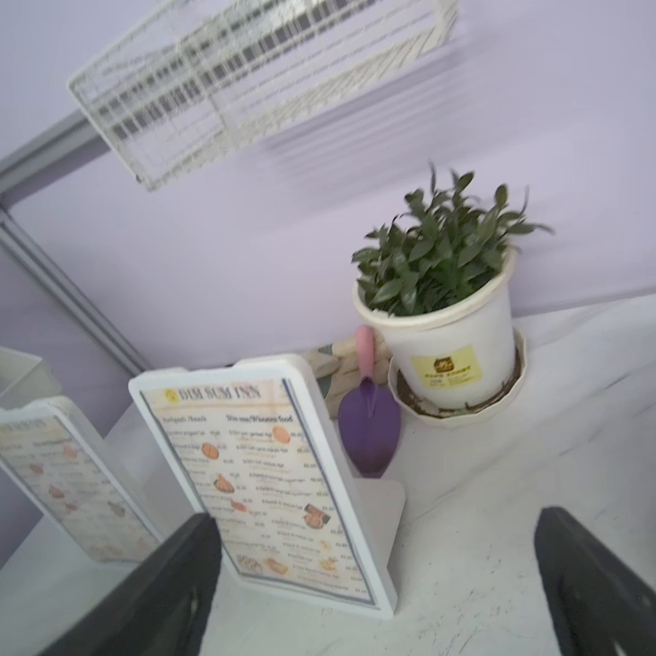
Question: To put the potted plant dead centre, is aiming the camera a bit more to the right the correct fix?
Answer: yes

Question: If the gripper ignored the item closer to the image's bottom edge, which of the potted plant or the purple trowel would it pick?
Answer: the potted plant

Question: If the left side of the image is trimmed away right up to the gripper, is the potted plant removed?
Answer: no

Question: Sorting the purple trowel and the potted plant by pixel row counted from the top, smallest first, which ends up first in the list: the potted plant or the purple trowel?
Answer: the potted plant

